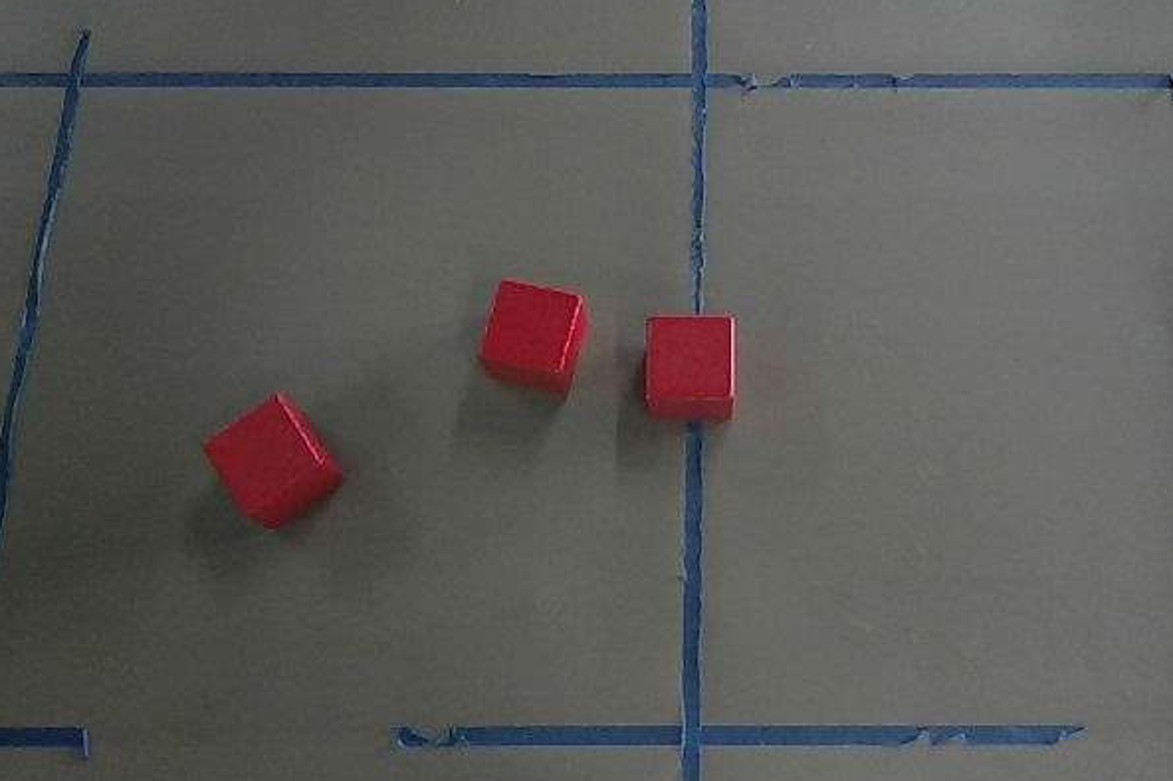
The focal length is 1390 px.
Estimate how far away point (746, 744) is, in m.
0.76
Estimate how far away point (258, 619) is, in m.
0.78
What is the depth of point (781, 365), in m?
0.83
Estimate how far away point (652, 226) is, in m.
0.86
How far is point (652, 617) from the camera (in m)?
0.78
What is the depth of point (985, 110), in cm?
89.2
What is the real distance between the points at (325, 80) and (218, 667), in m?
0.36
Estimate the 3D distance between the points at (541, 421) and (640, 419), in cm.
5.9
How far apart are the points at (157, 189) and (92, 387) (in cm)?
12.9
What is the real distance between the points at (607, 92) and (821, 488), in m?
0.29
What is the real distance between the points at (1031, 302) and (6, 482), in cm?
61.2
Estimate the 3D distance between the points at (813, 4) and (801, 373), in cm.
25.4
